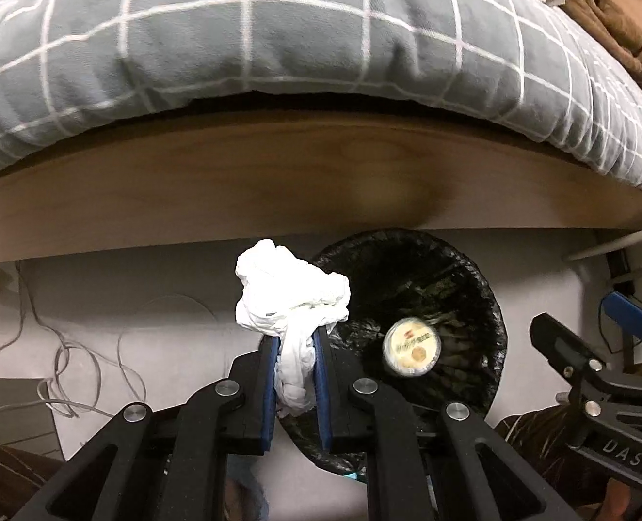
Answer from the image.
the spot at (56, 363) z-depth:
41.3 centimeters.
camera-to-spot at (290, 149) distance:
17.7 centimeters.
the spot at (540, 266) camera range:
68.4 centimeters.
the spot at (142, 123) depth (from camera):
13.1 centimeters.
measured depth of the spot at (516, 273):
65.8 centimeters.
